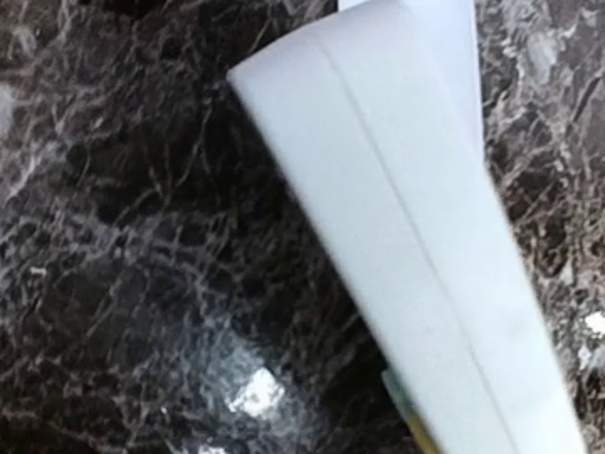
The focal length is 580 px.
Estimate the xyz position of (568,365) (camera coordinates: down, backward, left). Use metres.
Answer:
(0.034, -0.129, -0.066)

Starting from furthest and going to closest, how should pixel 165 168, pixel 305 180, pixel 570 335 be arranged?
pixel 570 335 > pixel 165 168 > pixel 305 180

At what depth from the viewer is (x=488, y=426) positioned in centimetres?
6.9

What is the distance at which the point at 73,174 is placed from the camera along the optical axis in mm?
75

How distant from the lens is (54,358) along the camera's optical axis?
75mm

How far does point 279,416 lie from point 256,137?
4.5 cm

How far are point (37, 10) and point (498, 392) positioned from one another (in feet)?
0.264

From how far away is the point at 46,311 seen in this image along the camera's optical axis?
0.244 ft

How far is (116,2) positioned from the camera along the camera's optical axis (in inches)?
3.01

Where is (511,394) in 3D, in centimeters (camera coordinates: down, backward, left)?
(2.2, -6.9, -2.7)

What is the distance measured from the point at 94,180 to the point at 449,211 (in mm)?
48

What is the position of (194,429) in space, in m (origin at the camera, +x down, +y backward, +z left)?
(0.031, -0.085, 0.017)

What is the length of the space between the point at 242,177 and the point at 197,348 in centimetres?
2.7

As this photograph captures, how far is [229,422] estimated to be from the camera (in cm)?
8.8

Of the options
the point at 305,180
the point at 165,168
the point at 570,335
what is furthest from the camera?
the point at 570,335

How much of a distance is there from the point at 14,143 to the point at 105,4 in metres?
0.023

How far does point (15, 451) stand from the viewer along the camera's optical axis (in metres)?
0.072

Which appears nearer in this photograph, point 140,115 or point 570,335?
point 140,115

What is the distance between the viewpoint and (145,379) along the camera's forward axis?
8.2cm

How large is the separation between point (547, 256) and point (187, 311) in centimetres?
8.1

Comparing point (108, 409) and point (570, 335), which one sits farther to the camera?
point (570, 335)

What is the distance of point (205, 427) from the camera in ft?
0.283

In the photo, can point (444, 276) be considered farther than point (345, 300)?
No
